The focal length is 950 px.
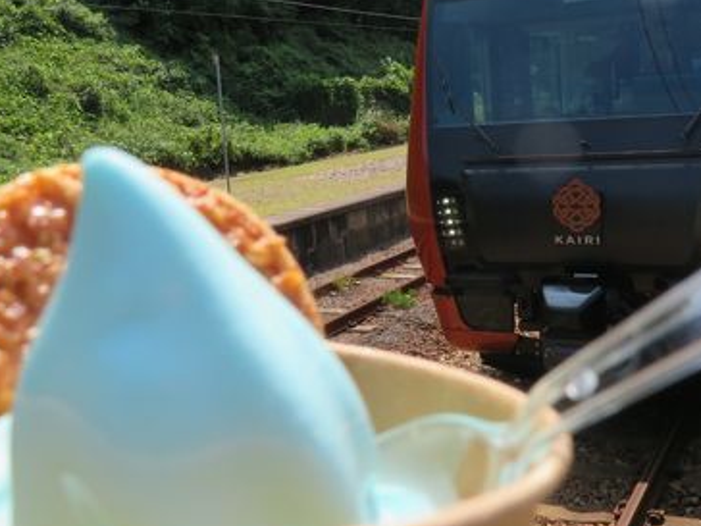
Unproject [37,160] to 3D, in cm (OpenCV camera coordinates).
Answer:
(-617, -203, 1928)

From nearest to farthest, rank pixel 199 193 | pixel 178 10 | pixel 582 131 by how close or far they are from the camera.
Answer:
pixel 199 193 < pixel 582 131 < pixel 178 10

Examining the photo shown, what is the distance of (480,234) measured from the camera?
518cm

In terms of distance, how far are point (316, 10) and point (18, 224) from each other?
37506 mm

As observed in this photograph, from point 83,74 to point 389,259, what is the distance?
15.5m

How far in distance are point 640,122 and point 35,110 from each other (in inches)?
735

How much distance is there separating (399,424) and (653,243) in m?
3.96

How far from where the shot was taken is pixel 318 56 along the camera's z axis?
33.8 meters

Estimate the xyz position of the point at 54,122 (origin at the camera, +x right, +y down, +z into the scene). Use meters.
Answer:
(-6.47, -3.10, 21.31)

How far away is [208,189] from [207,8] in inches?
1207

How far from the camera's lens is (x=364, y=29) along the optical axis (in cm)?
3865

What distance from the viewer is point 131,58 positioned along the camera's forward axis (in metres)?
25.9

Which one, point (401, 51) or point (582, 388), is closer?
point (582, 388)

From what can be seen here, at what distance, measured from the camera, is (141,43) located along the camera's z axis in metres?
27.5

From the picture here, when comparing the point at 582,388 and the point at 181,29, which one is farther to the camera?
the point at 181,29

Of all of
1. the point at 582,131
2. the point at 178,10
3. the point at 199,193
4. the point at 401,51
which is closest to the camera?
the point at 199,193

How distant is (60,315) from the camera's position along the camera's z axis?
0.78 metres

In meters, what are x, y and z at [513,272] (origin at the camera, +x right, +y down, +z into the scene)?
(0.89, 0.05, 5.18)

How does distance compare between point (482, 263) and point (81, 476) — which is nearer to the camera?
point (81, 476)

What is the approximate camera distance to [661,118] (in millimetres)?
4806

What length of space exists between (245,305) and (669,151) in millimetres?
4313

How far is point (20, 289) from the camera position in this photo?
3.52 ft

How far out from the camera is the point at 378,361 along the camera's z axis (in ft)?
3.54
